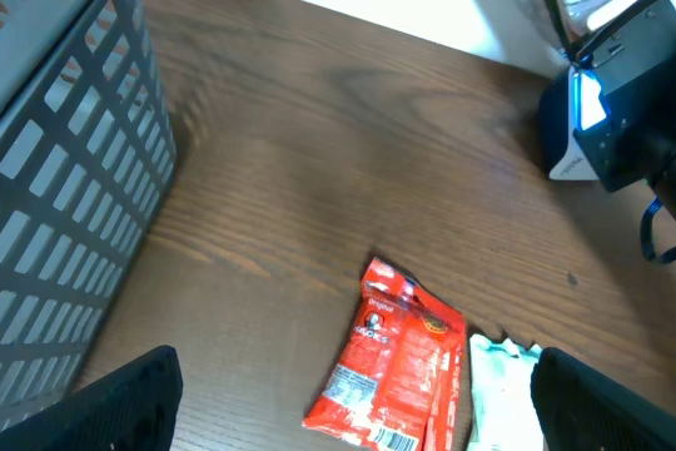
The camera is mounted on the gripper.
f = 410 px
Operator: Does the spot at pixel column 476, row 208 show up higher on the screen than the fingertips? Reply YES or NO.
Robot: YES.
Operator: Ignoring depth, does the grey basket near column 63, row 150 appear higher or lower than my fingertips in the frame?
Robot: The grey basket near column 63, row 150 is higher in the frame.
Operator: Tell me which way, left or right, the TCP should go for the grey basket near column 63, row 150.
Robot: Confirmed: left.
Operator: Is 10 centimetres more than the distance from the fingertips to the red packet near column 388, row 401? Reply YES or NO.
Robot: NO
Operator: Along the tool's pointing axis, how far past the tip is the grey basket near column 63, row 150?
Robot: Something like 12.5 centimetres.
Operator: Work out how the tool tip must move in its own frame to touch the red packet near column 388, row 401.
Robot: Shift 3.1 centimetres right, 22.5 centimetres down and 18.3 centimetres forward.
